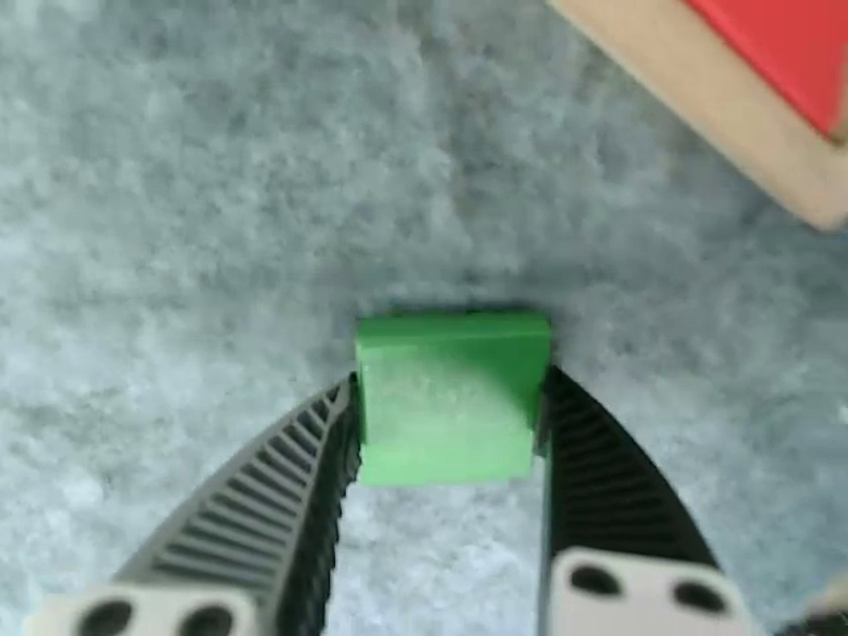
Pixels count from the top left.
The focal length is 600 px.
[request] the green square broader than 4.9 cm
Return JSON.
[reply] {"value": false}
